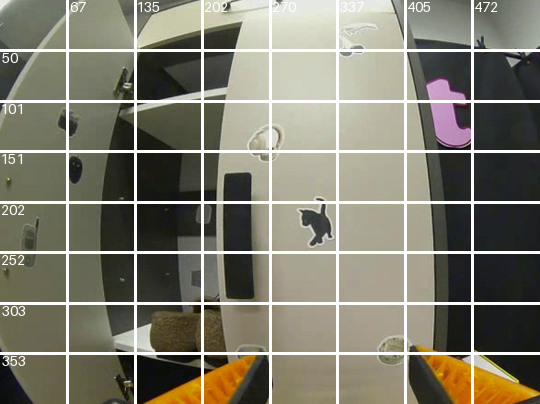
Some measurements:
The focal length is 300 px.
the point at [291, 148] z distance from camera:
35.3 centimeters
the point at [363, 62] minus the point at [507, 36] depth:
-70.0 centimeters
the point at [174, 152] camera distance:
70.9 centimeters
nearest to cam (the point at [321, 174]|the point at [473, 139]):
the point at [321, 174]
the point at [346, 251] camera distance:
31.4 centimeters
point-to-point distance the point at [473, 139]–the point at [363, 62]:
60.2 centimeters
